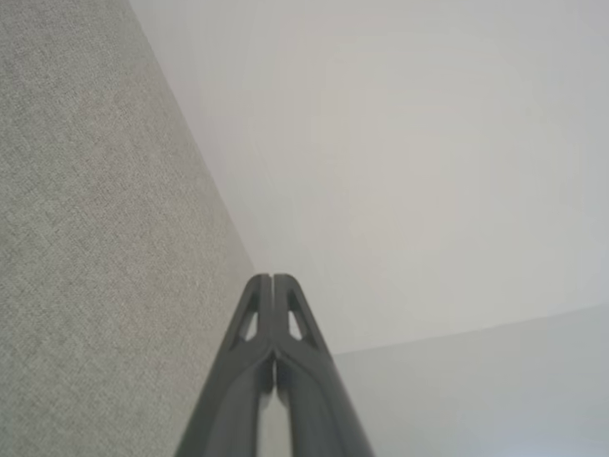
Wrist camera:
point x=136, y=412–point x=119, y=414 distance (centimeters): 1.3
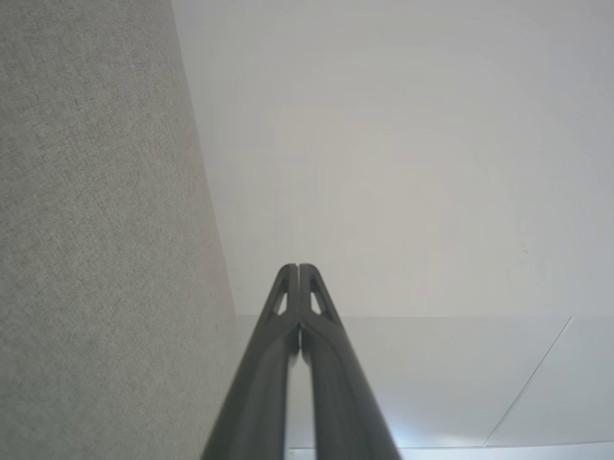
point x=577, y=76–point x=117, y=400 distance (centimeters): 68.9
